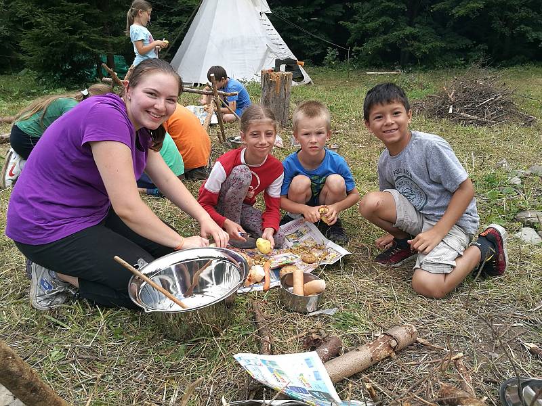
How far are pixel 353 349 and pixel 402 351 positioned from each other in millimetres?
222

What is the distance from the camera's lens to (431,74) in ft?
40.5

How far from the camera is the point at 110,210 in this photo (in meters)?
2.32

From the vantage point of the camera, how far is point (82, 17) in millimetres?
9969

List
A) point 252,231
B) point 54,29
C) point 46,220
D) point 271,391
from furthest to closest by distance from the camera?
point 54,29 → point 252,231 → point 46,220 → point 271,391

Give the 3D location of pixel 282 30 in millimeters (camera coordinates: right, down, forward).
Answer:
(454, -6605, 15734)

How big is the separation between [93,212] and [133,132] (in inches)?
18.8

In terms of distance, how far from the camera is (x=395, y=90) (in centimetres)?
235

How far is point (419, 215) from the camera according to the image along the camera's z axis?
8.11 ft

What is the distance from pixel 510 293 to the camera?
2.21 m

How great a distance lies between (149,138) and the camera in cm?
209

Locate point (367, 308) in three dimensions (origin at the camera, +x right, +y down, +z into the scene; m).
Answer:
(0.50, 0.55, 2.14)

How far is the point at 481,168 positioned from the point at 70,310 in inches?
154

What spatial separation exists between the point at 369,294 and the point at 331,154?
41.9 inches

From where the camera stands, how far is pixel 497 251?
2320mm

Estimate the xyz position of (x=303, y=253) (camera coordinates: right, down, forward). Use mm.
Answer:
(212, 326, 2656)

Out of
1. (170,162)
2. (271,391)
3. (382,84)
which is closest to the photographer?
(271,391)

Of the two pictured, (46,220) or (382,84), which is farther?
(382,84)

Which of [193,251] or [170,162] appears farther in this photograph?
[170,162]

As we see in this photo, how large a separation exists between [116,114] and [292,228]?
1543 millimetres

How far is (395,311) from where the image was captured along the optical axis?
6.93ft

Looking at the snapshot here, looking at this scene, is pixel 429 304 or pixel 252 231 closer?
pixel 429 304

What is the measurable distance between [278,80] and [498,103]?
11.5 ft
